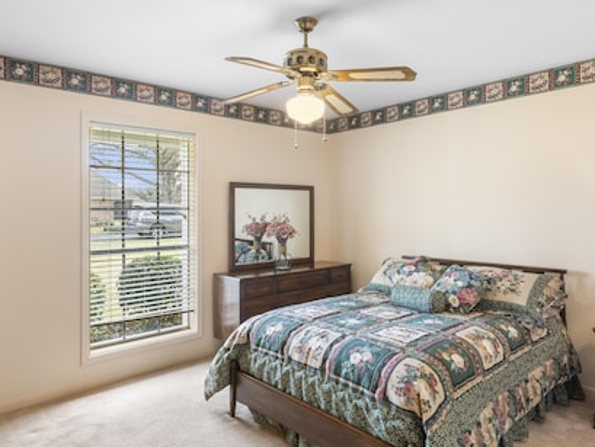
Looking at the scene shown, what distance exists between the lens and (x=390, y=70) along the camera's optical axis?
2.24m

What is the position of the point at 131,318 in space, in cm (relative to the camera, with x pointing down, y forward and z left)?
(87, 385, 152)

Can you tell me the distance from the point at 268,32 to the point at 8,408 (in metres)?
3.28

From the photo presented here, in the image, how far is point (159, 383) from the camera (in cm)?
359

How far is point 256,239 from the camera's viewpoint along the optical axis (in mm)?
4533

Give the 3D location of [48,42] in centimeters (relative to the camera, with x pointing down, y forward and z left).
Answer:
(-124, 289, 171)

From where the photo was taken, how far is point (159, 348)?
154 inches

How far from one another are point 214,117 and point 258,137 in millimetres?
552

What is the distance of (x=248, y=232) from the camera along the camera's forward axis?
4.48 metres

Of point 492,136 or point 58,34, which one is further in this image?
point 492,136

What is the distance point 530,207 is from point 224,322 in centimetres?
300

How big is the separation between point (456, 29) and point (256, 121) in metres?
2.40

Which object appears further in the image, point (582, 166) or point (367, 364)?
point (582, 166)

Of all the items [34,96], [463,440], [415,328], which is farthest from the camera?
[34,96]

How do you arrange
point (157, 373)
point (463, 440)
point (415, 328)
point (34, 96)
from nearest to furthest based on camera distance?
point (463, 440) → point (415, 328) → point (34, 96) → point (157, 373)

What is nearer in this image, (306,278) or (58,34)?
(58,34)

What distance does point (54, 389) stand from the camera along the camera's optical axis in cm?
334

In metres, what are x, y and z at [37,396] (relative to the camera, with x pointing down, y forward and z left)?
(1.34, 3.26, 2.01)

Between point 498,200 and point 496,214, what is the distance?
0.13 m

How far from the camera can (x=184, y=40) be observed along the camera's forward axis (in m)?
2.85

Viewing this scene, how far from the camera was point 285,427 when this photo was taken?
264 centimetres

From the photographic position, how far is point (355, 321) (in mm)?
2836

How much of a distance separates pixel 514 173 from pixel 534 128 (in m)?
0.41
